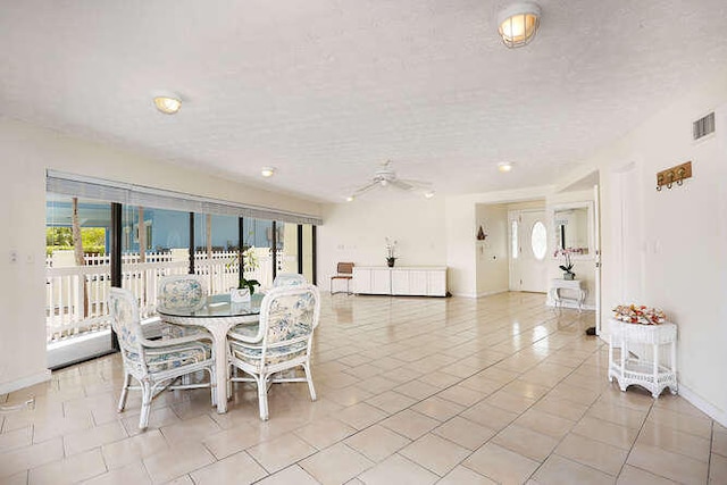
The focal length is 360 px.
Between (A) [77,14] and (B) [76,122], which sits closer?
(A) [77,14]

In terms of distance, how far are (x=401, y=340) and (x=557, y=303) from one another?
371 cm

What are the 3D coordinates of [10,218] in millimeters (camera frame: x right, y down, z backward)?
(-3139, -212, -3168)

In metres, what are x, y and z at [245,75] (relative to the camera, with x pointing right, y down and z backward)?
(-0.79, -1.12, -2.38)

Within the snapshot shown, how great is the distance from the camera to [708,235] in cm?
246

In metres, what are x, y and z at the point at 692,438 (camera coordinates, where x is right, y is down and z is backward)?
(1.99, 1.19, -2.16)

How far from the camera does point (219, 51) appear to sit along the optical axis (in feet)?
6.79

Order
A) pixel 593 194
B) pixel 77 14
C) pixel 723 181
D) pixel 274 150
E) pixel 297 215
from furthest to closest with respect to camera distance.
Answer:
pixel 297 215, pixel 593 194, pixel 274 150, pixel 723 181, pixel 77 14

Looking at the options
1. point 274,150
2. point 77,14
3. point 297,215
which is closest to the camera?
point 77,14

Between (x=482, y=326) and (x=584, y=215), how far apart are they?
3005 millimetres

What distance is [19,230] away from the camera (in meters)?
3.23

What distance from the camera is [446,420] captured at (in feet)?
7.97

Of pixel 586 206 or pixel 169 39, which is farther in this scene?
pixel 586 206

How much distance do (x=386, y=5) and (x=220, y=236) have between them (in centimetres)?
521

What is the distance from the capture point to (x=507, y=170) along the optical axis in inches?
211

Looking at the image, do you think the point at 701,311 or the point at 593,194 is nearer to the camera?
the point at 701,311

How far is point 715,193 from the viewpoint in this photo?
94.0 inches

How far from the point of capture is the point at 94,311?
15.2 ft

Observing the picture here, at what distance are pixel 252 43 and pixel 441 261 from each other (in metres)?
6.91

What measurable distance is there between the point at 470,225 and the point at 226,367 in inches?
249

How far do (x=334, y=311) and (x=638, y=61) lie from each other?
541 cm

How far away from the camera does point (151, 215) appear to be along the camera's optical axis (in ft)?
16.0

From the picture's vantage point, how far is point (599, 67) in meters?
2.33
